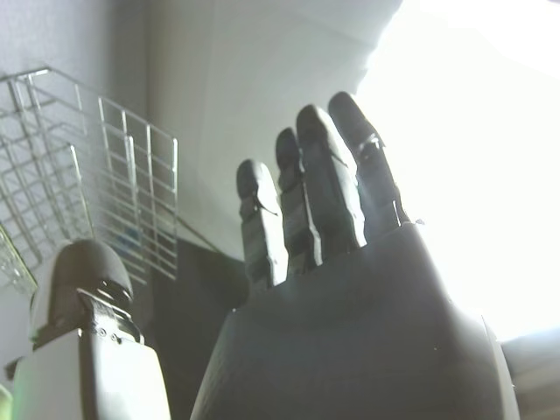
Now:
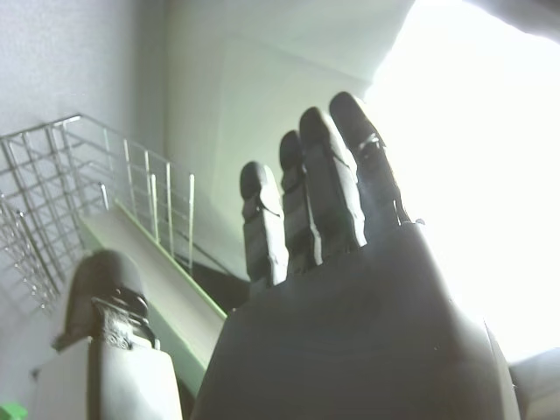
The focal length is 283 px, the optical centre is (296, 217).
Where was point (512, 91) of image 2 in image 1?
[523, 64]
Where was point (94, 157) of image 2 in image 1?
[66, 119]
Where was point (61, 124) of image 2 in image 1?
[26, 78]
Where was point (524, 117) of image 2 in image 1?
[532, 94]
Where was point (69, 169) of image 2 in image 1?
[38, 130]
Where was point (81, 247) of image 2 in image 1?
[55, 219]
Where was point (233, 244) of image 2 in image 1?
[220, 219]
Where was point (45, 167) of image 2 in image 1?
[9, 127]
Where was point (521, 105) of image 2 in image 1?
[530, 80]
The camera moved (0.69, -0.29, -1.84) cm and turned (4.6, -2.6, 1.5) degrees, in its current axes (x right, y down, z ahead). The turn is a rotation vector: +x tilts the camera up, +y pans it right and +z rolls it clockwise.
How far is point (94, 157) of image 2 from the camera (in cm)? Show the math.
In image 1: (66, 119)
Lens distortion: small
With the camera's turn undone = (66, 119) rotated by (-4.6, 2.6, -1.5) degrees = (89, 152)
Disparity in x = 89 − 94 = -5 px, too small to triangulate
Depth by eye ≈ 31.6 cm
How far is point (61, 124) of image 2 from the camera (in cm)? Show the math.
In image 1: (26, 78)
Lens distortion: too large to triangulate
Depth by eye ≈ 27.1 cm
